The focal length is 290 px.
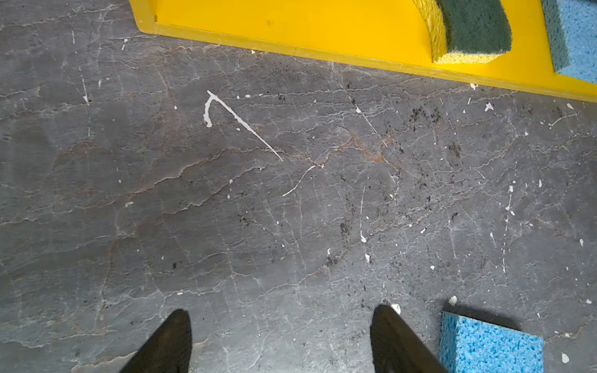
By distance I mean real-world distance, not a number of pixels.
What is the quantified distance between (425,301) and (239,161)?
167mm

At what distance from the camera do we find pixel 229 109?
8.00 inches

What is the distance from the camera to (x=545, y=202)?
0.282 metres

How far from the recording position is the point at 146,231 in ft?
0.579

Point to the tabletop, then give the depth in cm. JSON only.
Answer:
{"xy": [45, 185], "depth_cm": 16.3}

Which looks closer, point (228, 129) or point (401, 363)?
point (401, 363)

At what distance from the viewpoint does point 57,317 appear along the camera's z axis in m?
0.157

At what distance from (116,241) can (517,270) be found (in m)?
0.304

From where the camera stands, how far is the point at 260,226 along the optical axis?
19.8cm

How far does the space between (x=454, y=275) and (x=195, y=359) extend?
19.4 cm

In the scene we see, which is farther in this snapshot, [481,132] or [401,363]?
[481,132]

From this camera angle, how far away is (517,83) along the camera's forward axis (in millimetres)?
284

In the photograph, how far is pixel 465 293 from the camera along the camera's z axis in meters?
0.240

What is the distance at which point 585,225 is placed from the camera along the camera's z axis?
29.3 cm

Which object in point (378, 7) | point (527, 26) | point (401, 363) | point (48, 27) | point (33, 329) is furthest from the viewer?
point (527, 26)

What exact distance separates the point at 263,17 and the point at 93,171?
0.153 metres

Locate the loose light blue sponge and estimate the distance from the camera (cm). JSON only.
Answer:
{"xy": [499, 371], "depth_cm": 21.9}

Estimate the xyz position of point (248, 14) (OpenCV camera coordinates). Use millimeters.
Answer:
(-38, -119, 206)

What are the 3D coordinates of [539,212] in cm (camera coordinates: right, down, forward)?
(21.5, 2.1, 27.8)
